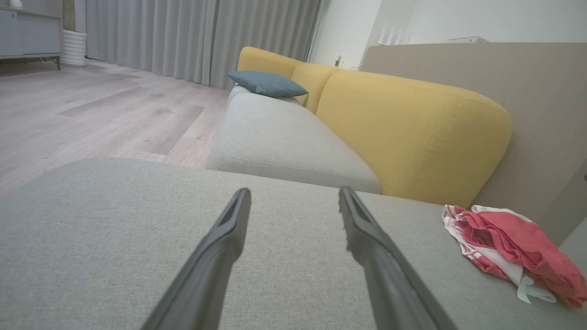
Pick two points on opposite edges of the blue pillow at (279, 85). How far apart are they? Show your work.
True size ≈ 64.2 cm
Edge pixels: (229, 76), (307, 91)
Apparent size = sqrt((307 - 229)^2 + (91 - 76)^2) = 79 px
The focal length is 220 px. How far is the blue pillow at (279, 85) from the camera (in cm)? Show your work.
Depth = focal length * true size / apparent size = 220 * 64.2 / 79 = 178.8 cm
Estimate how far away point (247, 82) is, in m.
1.643
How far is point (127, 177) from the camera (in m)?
0.356
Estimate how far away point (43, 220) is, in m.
0.243
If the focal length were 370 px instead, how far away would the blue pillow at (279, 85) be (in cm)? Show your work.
Depth = focal length * true size / apparent size = 370 * 64.2 / 79 = 300.7 cm
